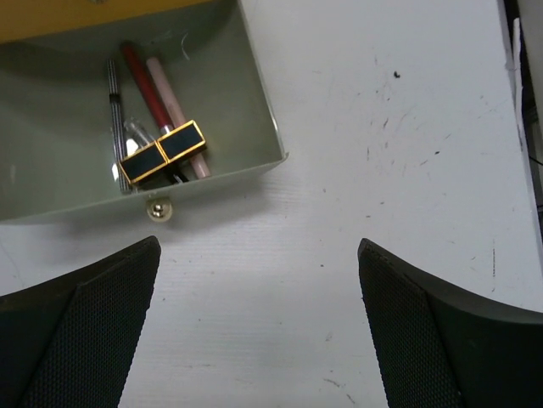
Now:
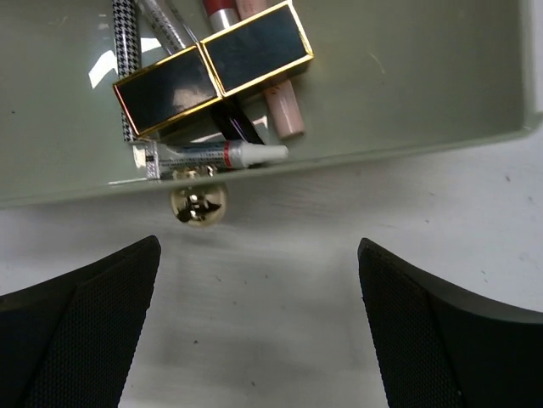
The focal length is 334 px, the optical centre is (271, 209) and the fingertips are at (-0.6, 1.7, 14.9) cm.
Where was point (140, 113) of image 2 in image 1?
[131, 173]
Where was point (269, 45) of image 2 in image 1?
[186, 138]
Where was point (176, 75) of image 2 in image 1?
[146, 155]
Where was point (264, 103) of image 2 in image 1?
[190, 165]
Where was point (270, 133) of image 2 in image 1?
[196, 179]
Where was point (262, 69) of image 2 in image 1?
[184, 148]
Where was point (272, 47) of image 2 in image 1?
[188, 139]
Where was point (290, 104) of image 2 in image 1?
[202, 164]
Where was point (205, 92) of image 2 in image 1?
[160, 161]
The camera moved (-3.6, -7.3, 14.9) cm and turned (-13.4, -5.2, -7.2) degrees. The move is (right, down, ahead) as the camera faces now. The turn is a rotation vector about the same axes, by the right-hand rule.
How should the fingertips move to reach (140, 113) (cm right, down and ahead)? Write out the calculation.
Match in image 1: (131, 173)
Lens distortion: small
Corrected for the turn = (131, 173) rotated by (13.4, 5.2, 7.2) degrees = (169, 77)
Parallax in y = 77 - 113 = -36 px
Pixels from centre = 77 - 209 = -132 px
Depth = (focal length × move down - pixels from centre × move ahead) / parallax = (334 × (-7.3) - (-132) × 14.9) / (-36) = (-2438.2 - (-1966.8)) / (-36) = -471.4 / (-36) = 13.1 cm
Right of the camera = (x - centre x) × depth / focal length = (140 - 271) × 13.1 / 334 = -5.1 cm
Down from the camera = (y - centre y) × depth / focal length = (113 - 209) × 13.1 / 334 = -3.8 cm
Offset = (right, down, depth) - fingertips = (-5.1, -3.8, 13.1) - (-0.6, 1.7, 14.9) = (-4.5, -5.5, -1.8) cm
Would closing now pinch that exact spot? no
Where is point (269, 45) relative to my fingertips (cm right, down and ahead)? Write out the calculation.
Match in image 1: (186, 138)
Lens distortion: small
Corrected for the turn = (186, 138) rotated by (13.4, 5.2, 7.2) degrees = (227, 44)
Parallax in x = 227 - 269 = -42 px
Pixels from centre = 227 - 271 = -44 px
Depth = (focal length × move right - pixels from centre × move ahead) / parallax = (334 × (-3.6) - (-44) × 14.9) / (-42) = (-1202.4 - (-655.6)) / (-42) = -546.8 / (-42) = 13.0 cm
Right of the camera = (x - centre x) × depth / focal length = (269 - 271) × 13.0 / 334 = -0.1 cm
Down from the camera = (y - centre y) × depth / focal length = (45 - 209) × 13.0 / 334 = -6.4 cm
Offset = (right, down, depth) - fingertips = (-0.1, -6.4, 13.0) - (-0.6, 1.7, 14.9) = (0.5, -8.1, -1.9) cm
Would closing now pinch that exact spot? no
